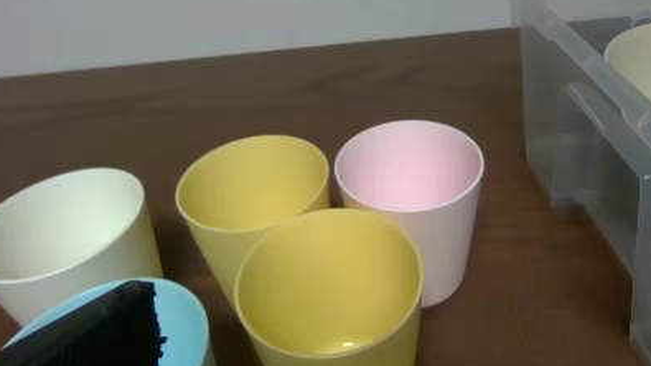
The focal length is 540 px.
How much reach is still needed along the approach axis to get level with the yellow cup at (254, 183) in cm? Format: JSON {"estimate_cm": 19.3}
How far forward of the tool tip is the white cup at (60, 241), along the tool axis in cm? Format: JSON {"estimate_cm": 15.3}
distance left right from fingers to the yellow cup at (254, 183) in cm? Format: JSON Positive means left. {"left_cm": 8.6}
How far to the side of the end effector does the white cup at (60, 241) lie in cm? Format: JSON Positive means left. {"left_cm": 18.2}
